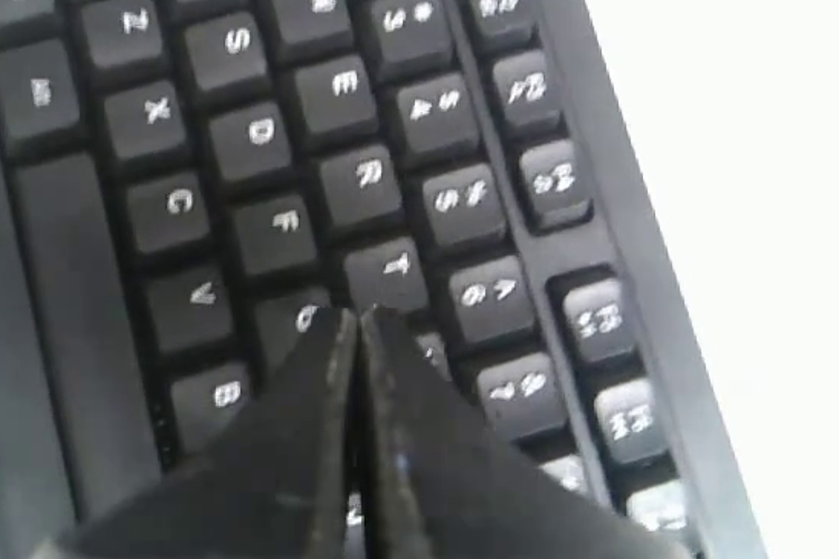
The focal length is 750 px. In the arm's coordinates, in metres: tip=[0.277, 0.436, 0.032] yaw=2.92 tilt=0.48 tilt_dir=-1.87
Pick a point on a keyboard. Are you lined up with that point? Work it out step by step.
Keyboard: at (228, 95)
Going straight down, the gripper lands at: (348, 381)
Gap right in the picture ≈ -0.025 m
Gap up in the picture ≈ 0.056 m
Picture right, in the arm's axes = (cos(yaw), sin(yaw)) = (cos(2.92), sin(2.92)) = (-0.976, 0.220)
Picture up, in the arm's axes = (-sin(yaw), cos(yaw)) = (-0.220, -0.976)
Move = gap right × picture right + gap up × picture up = -0.025 × (-0.976, 0.220) + 0.056 × (-0.220, -0.976) = (0.012, -0.060) m
Target = tip + move = (0.277, 0.436) + (0.012, -0.060) = (0.289, 0.376) m
Length of the move = √(0.012² + (-0.060)²) = 0.061 m
Lined up (within 0.02 m)? 0.061 ≥ 0.02, so no
